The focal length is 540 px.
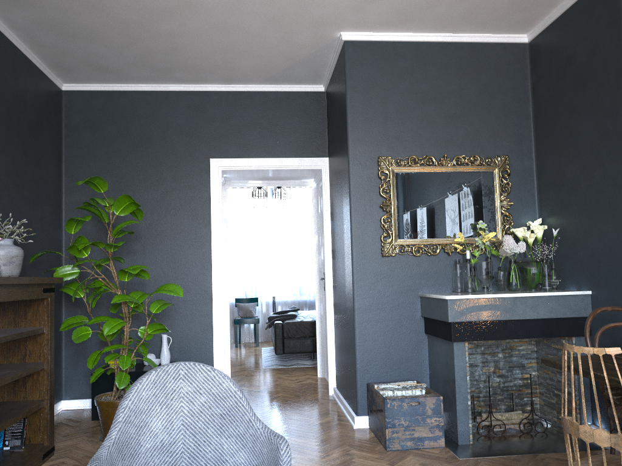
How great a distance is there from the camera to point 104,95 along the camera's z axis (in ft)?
16.7

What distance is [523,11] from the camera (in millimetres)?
3917

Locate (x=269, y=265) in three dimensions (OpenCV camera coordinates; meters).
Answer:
(-0.75, 0.43, 9.67)

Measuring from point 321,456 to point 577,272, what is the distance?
2150 millimetres

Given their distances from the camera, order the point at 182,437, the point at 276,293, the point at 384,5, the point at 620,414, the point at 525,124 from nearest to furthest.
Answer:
the point at 182,437
the point at 620,414
the point at 384,5
the point at 525,124
the point at 276,293

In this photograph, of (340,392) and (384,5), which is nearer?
(384,5)

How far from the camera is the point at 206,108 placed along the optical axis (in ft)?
17.0

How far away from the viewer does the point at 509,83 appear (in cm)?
430

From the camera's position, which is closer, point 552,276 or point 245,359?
point 552,276

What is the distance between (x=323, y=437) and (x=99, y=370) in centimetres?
166

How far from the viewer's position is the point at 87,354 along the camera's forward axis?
4.92m

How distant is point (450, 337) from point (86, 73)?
12.6ft

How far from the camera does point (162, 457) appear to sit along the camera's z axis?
1916 millimetres

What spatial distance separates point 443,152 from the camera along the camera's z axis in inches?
165

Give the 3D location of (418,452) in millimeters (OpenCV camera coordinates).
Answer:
(675, 1324, 3371)

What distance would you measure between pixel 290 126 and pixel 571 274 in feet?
9.34

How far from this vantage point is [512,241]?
377 centimetres

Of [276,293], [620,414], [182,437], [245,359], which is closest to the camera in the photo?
[182,437]

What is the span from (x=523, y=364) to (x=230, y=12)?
11.1ft

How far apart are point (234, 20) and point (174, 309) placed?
2.60 metres

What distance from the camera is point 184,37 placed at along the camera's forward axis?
164 inches

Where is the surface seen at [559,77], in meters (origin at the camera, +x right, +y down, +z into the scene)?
(1.80, -1.19, 3.90)

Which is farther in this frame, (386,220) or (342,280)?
(342,280)
